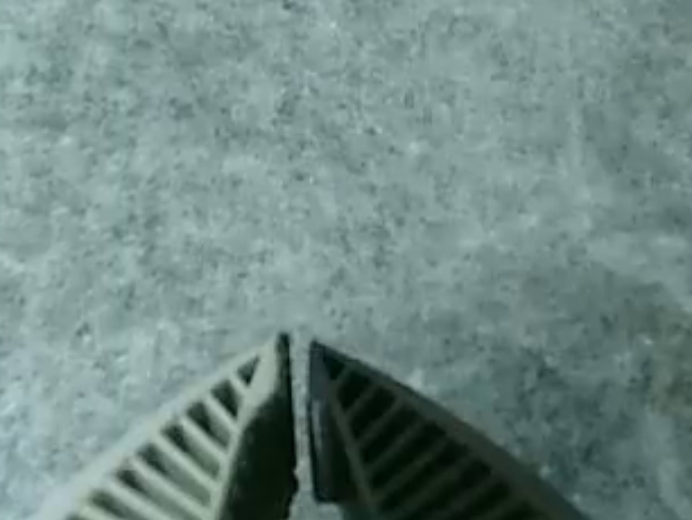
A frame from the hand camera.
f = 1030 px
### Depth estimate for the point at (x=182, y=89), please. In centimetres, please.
13.6 centimetres

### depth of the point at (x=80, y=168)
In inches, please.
5.3 inches

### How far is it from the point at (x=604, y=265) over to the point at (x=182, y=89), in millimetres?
61 millimetres

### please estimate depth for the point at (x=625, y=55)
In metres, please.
0.136 metres

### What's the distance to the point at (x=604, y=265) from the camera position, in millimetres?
135 millimetres

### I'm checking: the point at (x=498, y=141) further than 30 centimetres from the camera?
no

